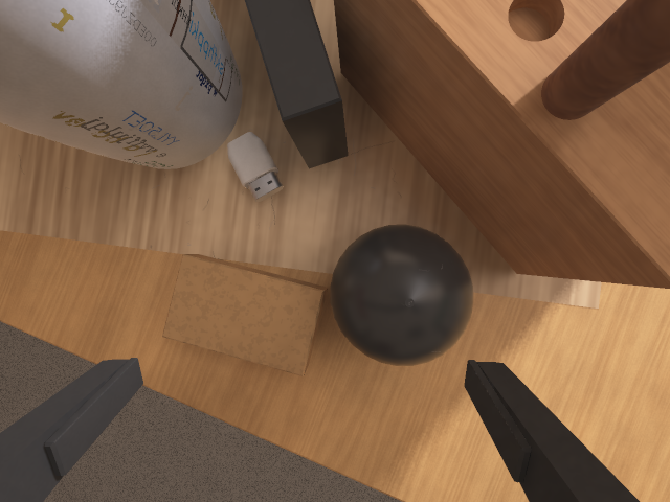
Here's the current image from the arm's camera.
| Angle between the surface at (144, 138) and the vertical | 4 degrees |
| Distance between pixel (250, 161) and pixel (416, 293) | 105 mm |
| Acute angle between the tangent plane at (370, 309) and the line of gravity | 64 degrees |
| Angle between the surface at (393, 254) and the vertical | 54 degrees |
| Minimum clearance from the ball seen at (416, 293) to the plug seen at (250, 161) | 50 mm |
